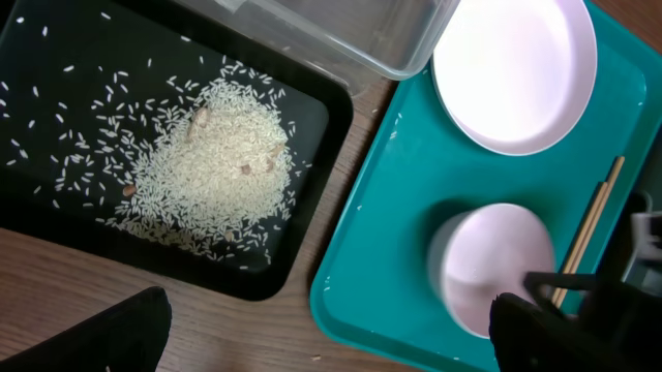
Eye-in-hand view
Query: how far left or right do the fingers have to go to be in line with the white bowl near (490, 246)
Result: Right 15.5 cm
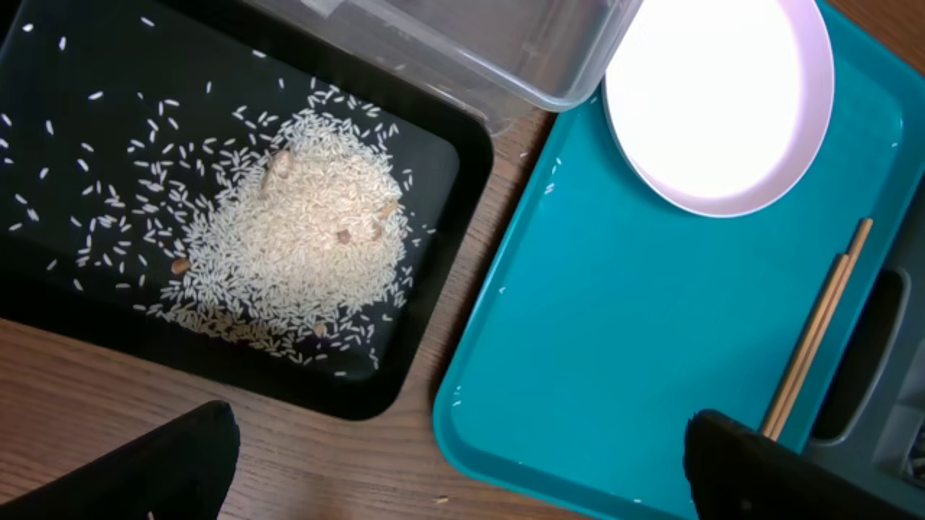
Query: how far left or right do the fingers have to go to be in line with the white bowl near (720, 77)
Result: Right 18.9 cm
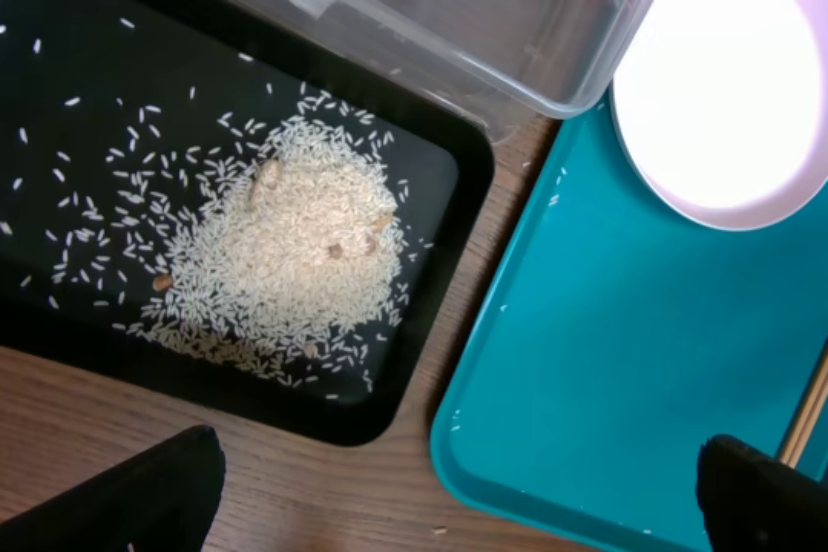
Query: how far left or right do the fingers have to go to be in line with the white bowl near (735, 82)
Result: Right 18.9 cm
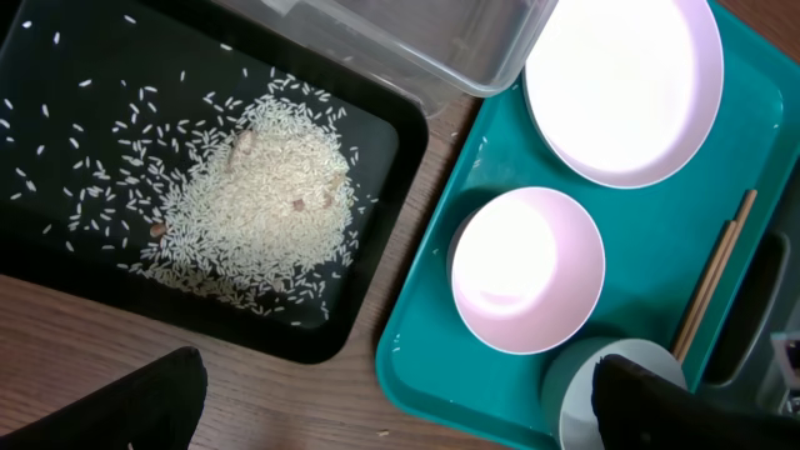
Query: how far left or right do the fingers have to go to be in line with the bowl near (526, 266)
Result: Right 10.1 cm
